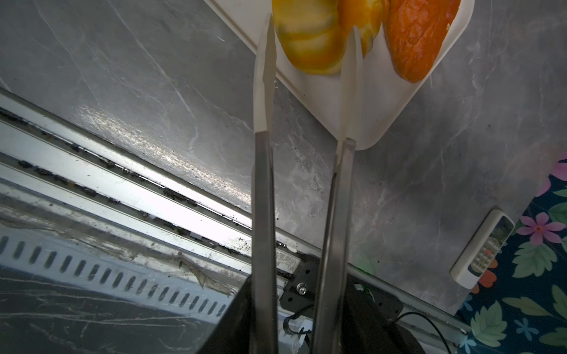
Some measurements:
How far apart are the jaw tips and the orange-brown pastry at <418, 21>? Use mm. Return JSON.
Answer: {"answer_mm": 230}
